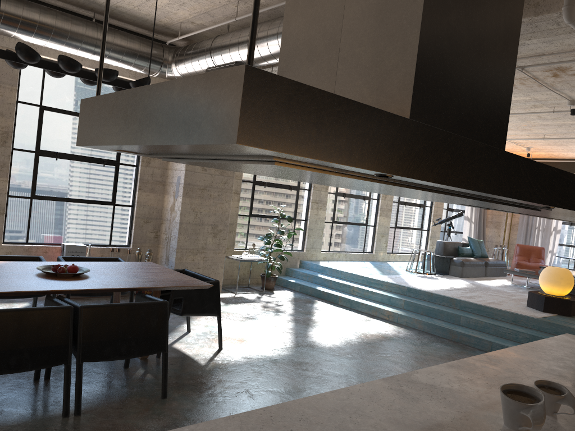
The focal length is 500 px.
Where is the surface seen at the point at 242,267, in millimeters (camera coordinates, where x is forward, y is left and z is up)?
(9163, 821, -966)

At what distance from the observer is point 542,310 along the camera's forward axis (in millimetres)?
7177

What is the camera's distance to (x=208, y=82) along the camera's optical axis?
62cm

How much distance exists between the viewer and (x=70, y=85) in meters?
6.95

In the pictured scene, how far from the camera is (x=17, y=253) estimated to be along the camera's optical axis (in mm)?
6658

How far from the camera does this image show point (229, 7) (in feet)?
19.0

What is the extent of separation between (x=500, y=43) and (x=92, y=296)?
5133 millimetres

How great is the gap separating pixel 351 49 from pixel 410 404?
135 cm

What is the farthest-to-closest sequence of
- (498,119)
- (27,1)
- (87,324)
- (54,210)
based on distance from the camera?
(54,210), (27,1), (87,324), (498,119)

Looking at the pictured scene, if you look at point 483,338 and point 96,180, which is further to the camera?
point 96,180

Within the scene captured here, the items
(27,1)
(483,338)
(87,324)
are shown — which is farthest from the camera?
(483,338)

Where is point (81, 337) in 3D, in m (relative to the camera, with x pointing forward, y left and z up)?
(3.48, 1.44, -0.85)

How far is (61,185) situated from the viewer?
700 centimetres

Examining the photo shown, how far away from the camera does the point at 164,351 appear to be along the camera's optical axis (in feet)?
12.8

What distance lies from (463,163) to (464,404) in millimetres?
1335

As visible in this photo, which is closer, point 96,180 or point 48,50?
point 48,50

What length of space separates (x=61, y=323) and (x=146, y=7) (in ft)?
14.0

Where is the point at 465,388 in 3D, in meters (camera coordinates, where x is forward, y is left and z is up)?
(2.07, -0.74, -0.72)

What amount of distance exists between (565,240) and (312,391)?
12125 mm

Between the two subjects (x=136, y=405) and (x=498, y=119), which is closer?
(x=498, y=119)

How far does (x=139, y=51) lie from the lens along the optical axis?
6718mm

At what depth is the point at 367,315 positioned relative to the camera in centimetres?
772

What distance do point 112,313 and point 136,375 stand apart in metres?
0.90
